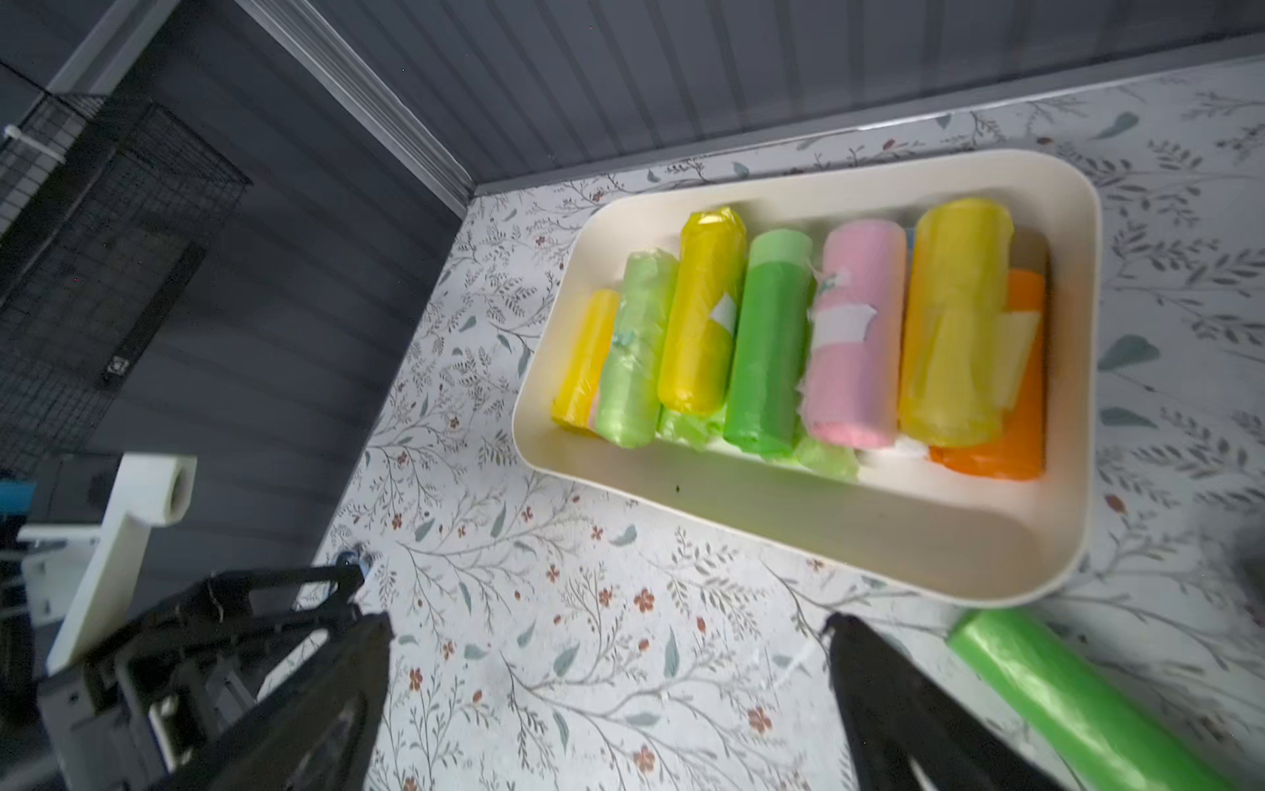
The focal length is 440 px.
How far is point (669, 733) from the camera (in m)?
0.31
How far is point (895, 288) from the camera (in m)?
0.27
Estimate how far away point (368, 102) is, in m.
0.61
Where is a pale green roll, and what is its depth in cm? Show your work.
Pixel: (626, 421)
Edge pixels: (623, 446), (648, 251)
Size in the image = sqrt((648 - 623)**2 + (446 - 251)**2) = 197 px
Physical size ~ 14.9 cm
Depth = focal length * physical size / size in the image = 440 * 14.9 / 197 = 33.3 cm
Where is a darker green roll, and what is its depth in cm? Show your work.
Pixel: (761, 380)
Edge pixels: (757, 454), (782, 229)
Size in the image = sqrt((782 - 757)**2 + (454 - 229)**2) = 226 px
Physical size ~ 15.1 cm
Depth = focal length * physical size / size in the image = 440 * 15.1 / 226 = 29.4 cm
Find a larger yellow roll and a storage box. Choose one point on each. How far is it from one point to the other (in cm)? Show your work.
Larger yellow roll: at (951, 413), depth ~ 23.3 cm
Storage box: at (977, 542), depth ~ 26.9 cm
Offset in the image plane ~ 8.6 cm
Depth offset = 26.9 - 23.3 = 3.6 cm
Total distance = sqrt(offset in the image plane**2 + depth offset**2) = sqrt(8.6**2 + 3.6**2) = 9.3 cm
